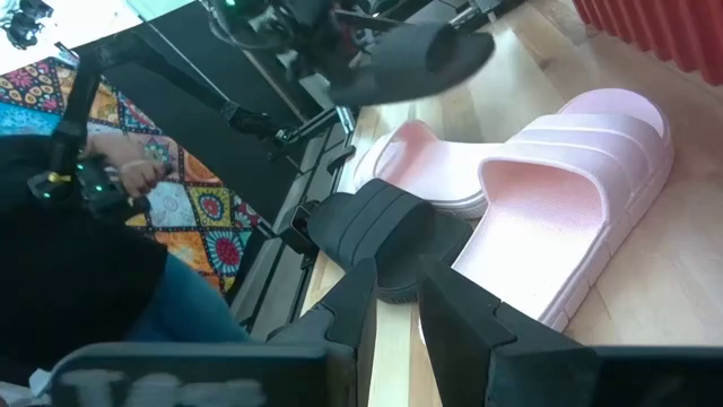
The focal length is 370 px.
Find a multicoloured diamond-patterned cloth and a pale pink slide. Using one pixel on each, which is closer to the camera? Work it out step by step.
Multicoloured diamond-patterned cloth: pixel (201, 221), depth ≈ 263.2 cm
Pale pink slide: pixel (525, 258), depth ≈ 23.9 cm
Depths: 23.9 < 263.2
Closer to the camera: pale pink slide
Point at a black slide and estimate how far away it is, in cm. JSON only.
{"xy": [380, 224], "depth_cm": 32.2}
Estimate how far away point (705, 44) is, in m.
0.26
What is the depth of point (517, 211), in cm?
26.9
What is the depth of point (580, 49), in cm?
42.6
